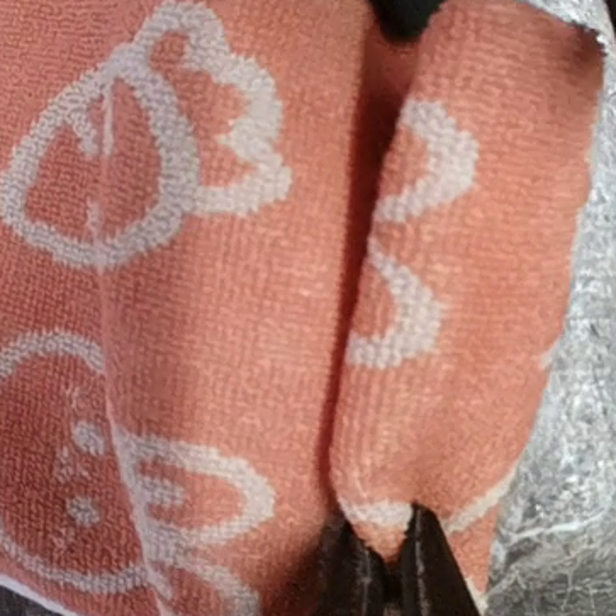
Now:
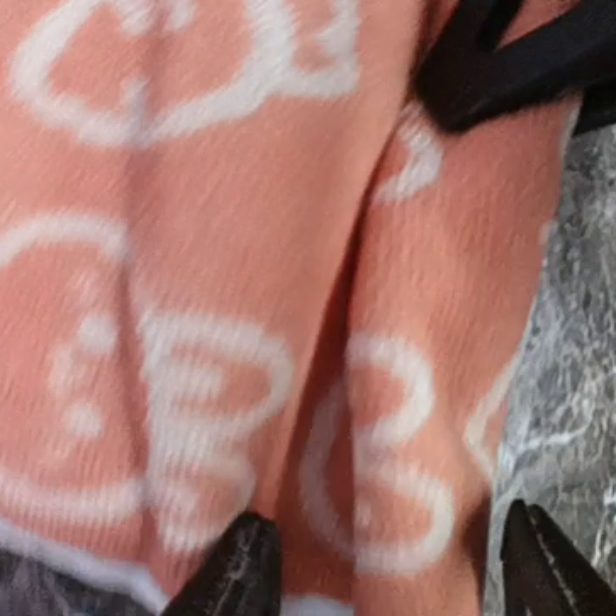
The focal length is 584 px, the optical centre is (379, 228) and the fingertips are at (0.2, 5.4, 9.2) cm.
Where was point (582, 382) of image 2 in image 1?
[596, 463]
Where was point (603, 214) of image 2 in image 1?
out of view
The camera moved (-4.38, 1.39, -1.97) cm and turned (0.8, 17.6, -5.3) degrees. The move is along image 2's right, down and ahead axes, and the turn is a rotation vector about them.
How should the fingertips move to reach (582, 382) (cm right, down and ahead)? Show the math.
Match in image 1: (596, 463)
Lens distortion: noticeable, but triangulation still works here
Without the rotation = (596, 463) rotated by (-0.8, -17.6, 5.3) degrees = (387, 469)
Shift in x = 387 - 582 = -195 px
Pixels from centre = 387 - 379 = 8 px
Depth = (focal length × move right - pixels from centre × move ahead) / shift = (584 × (-4.38) - 8 × (-1.97)) / (-195) = (-2557.92 - (-15.76)) / (-195) = -2542.16 / (-195) = 13.0 cm
Right of the camera ≈ 4.8 cm
Down from the camera ≈ 3.7 cm
Offset = (right, down, depth) - fingertips = (4.8, 3.7, 13.0) - (0.2, 5.4, 9.2) = (4.6, -1.7, 3.8) cm
Between the fingers? no
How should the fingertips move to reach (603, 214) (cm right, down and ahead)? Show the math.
Match in image 1: out of view, so can't triangulate
Depth ≈ 13.6 cm
Right of the camera ≈ 5.5 cm
Down from the camera ≈ -0.3 cm
Offset = (right, down, depth) - fingertips = (5.5, -0.3, 13.6) - (0.2, 5.4, 9.2) = (5.3, -5.7, 4.4) cm
Between the fingers? no
